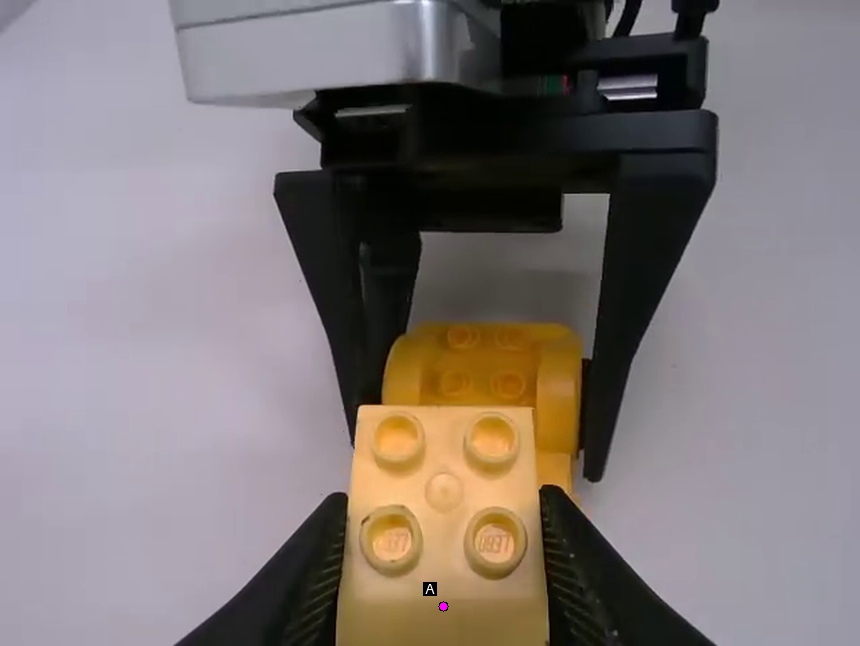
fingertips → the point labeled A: 18mm
